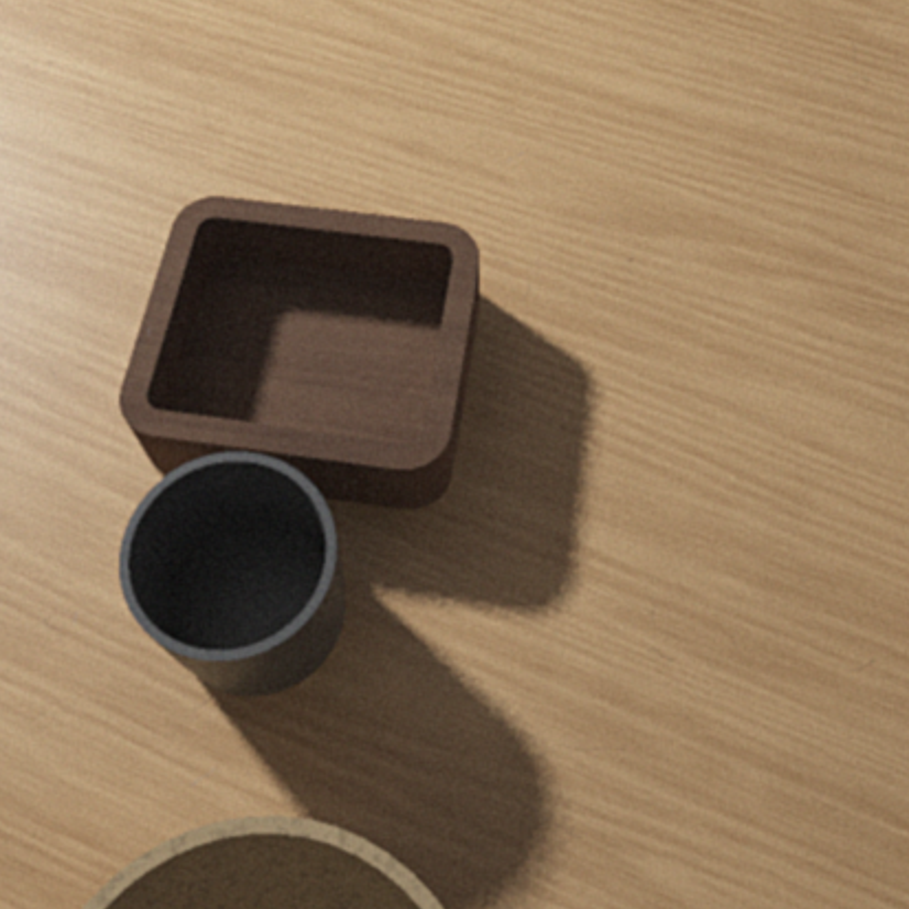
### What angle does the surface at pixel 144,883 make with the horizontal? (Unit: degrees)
81°

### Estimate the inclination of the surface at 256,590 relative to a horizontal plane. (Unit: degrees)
0°

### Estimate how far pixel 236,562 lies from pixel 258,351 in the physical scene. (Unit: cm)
6.0 cm

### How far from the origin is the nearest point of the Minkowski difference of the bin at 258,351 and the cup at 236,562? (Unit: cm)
0.8 cm

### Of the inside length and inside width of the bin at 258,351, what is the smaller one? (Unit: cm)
6.0 cm

